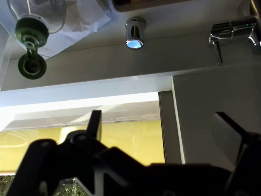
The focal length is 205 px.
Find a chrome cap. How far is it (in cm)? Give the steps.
Pixel: (135, 34)
Opposite edges: (135, 16), (135, 49)
Size in the image = 49 − 16 = 33 px
True size ≈ 7.1 cm
Depth = focal length × true size / size in the image = 205 × 7.1 / 33 = 44.1 cm
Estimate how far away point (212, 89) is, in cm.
45.2
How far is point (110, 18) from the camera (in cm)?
40.8
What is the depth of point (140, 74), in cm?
47.8
